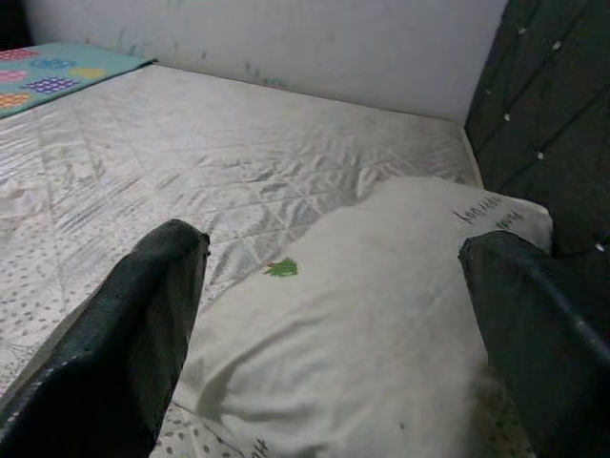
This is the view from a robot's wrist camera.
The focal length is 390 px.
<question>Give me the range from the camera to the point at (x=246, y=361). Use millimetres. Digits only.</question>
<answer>379</answer>
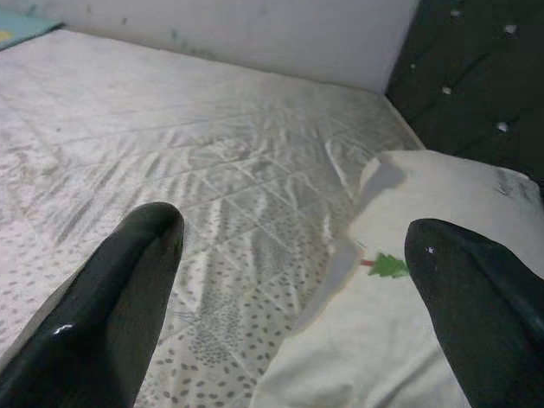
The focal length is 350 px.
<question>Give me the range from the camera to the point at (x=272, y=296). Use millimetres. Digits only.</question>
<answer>480</answer>
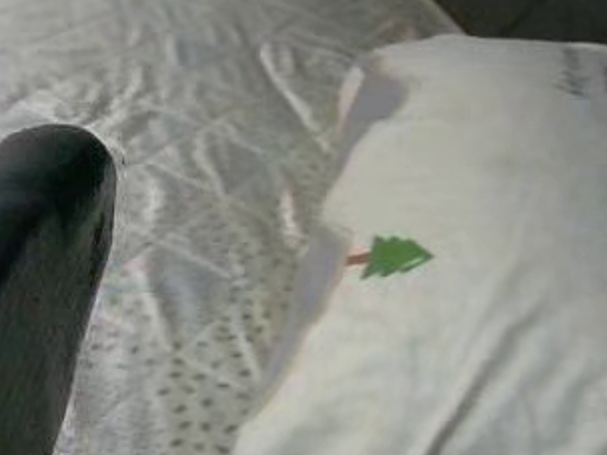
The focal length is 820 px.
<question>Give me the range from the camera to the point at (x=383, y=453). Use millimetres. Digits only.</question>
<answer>458</answer>
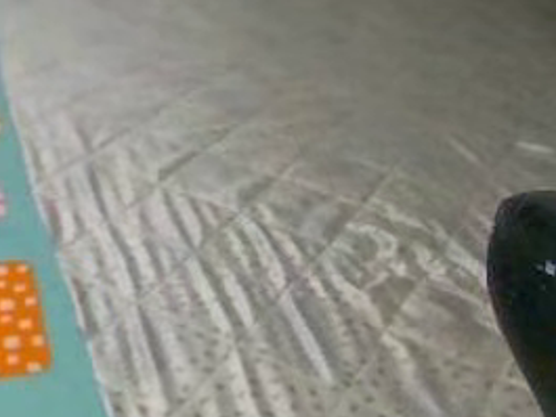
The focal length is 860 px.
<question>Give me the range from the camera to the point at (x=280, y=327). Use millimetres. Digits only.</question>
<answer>694</answer>
